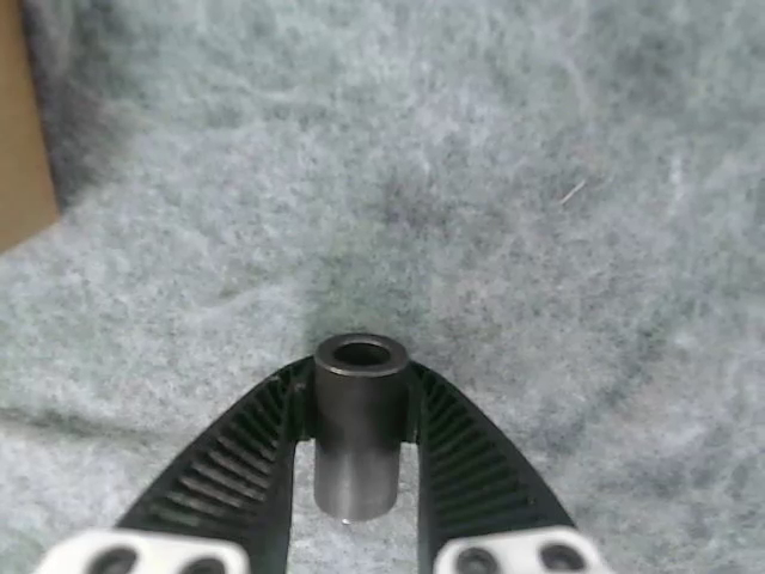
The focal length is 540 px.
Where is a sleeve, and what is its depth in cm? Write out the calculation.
Pixel: (355, 453)
Endpoints: (356, 520), (367, 335)
Size in pixels = sqrt((367 - 356)**2 + (520 - 335)**2) = 185 px
Actual size ~ 3.9 cm
Distance from the camera = focal length * actual size / size in pixels = 540 * 3.9 / 185 = 11.4 cm
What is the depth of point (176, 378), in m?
0.13
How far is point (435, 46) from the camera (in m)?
0.10
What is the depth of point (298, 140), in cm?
10.6
